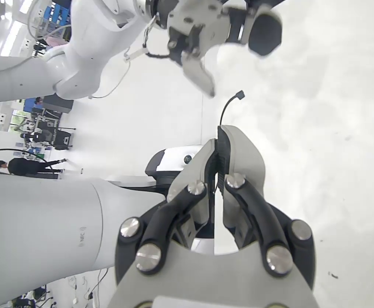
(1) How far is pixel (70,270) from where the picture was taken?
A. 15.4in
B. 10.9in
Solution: A.
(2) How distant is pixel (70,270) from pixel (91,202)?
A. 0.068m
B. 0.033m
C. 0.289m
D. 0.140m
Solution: D.
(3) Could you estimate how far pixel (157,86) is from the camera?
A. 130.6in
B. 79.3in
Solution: B.
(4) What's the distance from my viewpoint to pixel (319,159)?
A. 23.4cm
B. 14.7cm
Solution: A.
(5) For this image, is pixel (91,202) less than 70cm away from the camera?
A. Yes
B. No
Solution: A.
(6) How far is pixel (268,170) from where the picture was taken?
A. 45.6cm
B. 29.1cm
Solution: B.
